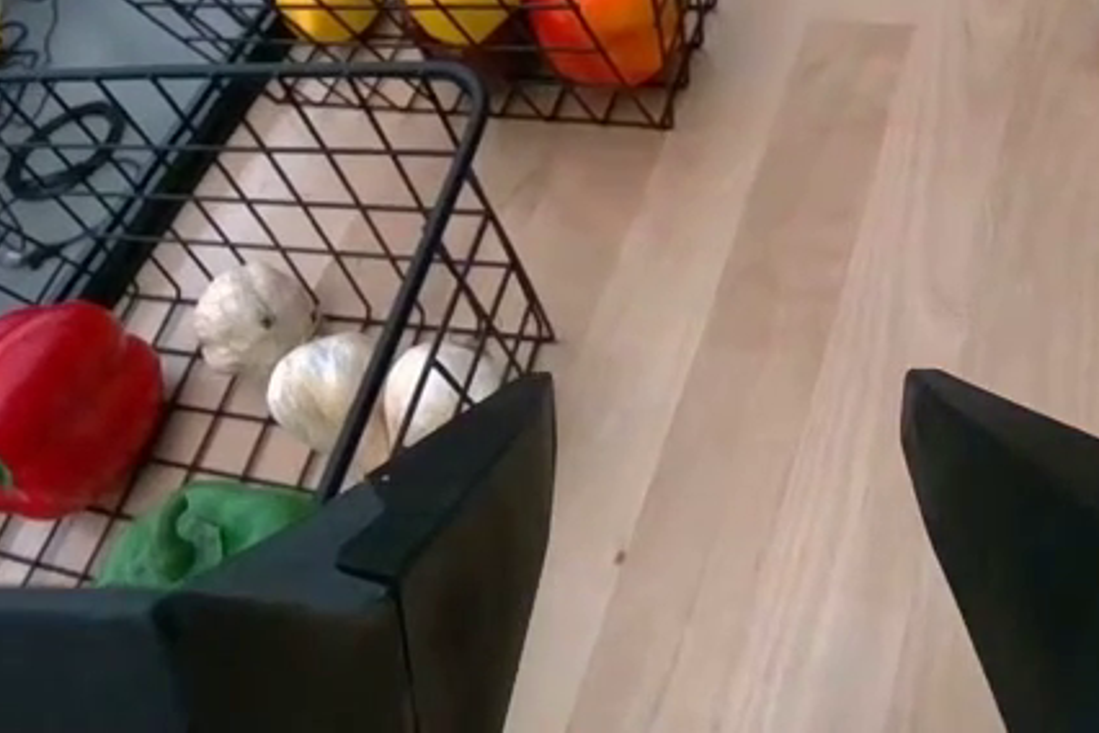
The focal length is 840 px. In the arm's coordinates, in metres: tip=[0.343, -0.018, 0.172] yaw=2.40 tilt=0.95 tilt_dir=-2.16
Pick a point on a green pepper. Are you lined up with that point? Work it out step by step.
Green pepper: pixel (215, 517)
Going straight down, the gripper lands at: (810, 656)
Gap right in the picture ~ -0.172 m
Gap up in the picture ~ 0.035 m
Picture right, in the arm's axes = (cos(yaw), sin(yaw)) = (cos(2.40), sin(2.40)) = (-0.737, 0.675)
Picture up, in the arm's axes = (-sin(yaw), cos(yaw)) = (-0.675, -0.737)
Move = gap right * picture right + gap up * picture up = -0.172 * (-0.737, 0.675) + 0.035 * (-0.675, -0.737) = (0.103, -0.142) m
Goal = tip + move = (0.343, -0.018) + (0.103, -0.142) = (0.446, -0.160) m
Distance to move = sqrt(0.103**2 + (-0.142)**2) = 0.175 m
Lined up (within 0.02 m)? 0.175 >= 0.02, so no
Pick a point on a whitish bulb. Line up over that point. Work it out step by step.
Whitish bulb: pixel (256, 308)
Going straight down, the gripper lands at: (810, 656)
Gap right in the picture ~ -0.213 m
Gap up in the picture ~ 0.137 m
Picture right, in the arm's axes = (cos(yaw), sin(yaw)) = (cos(2.40), sin(2.40)) = (-0.737, 0.675)
Picture up, in the arm's axes = (-sin(yaw), cos(yaw)) = (-0.675, -0.737)
Move = gap right * picture right + gap up * picture up = -0.213 * (-0.737, 0.675) + 0.137 * (-0.675, -0.737) = (0.065, -0.245) m
Goal = tip + move = (0.343, -0.018) + (0.065, -0.245) = (0.408, -0.263) m
Distance to move = sqrt(0.065**2 + (-0.245)**2) = 0.253 m
Already lined up (within 0.02 m)? 0.253 >= 0.02, so no
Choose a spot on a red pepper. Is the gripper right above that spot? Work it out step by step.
Red pepper: pixel (37, 398)
Going straight down, the gripper lands at: (810, 656)
Gap right in the picture ~ -0.276 m
Gap up in the picture ~ 0.091 m
Picture right, in the arm's axes = (cos(yaw), sin(yaw)) = (cos(2.40), sin(2.40)) = (-0.737, 0.675)
Picture up, in the arm's axes = (-sin(yaw), cos(yaw)) = (-0.675, -0.737)
Move = gap right * picture right + gap up * picture up = -0.276 * (-0.737, 0.675) + 0.091 * (-0.675, -0.737) = (0.142, -0.253) m
Goal = tip + move = (0.343, -0.018) + (0.142, -0.253) = (0.485, -0.271) m
Distance to move = sqrt(0.142**2 + (-0.253)**2) = 0.290 m
Lined up (within 0.02 m)? 0.290 >= 0.02, so no
